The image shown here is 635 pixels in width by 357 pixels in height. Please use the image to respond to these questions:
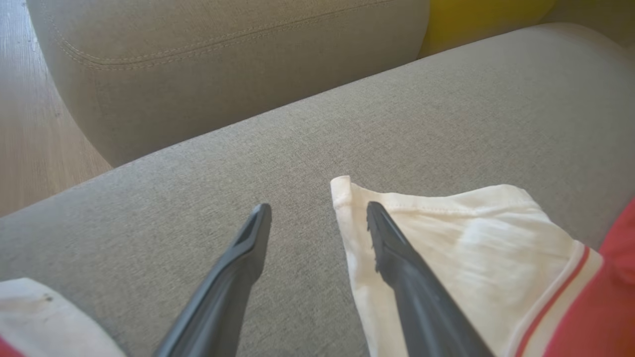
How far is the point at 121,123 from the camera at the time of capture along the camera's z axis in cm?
24.4

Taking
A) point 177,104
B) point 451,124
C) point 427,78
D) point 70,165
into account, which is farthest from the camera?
point 70,165

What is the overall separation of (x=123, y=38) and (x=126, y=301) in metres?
0.235

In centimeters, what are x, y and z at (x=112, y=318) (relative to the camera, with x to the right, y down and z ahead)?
(-9.0, 5.7, 10.1)

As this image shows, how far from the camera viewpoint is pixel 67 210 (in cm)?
13.1

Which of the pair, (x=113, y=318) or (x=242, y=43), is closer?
(x=113, y=318)

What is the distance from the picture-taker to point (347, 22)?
12.62 inches

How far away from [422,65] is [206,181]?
0.736 ft

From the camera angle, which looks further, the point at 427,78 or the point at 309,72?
the point at 309,72

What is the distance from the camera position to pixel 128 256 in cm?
11.7

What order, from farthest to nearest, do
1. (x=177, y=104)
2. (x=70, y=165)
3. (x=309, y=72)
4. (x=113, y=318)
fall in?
(x=70, y=165)
(x=309, y=72)
(x=177, y=104)
(x=113, y=318)

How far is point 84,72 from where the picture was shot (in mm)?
209

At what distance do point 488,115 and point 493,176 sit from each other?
63 mm

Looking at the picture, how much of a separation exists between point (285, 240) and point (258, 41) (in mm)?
244

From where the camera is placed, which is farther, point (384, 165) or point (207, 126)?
point (207, 126)

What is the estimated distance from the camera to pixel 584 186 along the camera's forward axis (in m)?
0.172

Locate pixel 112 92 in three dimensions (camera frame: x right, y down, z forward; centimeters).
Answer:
(-19.6, -9.2, 22.3)

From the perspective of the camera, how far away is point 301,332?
0.106 meters

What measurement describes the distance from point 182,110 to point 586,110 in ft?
1.345

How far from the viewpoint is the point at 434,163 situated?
161mm

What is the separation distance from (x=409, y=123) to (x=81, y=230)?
0.700ft

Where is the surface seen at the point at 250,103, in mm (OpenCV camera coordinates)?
(-81, -103, 292)

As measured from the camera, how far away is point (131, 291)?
4.25 inches
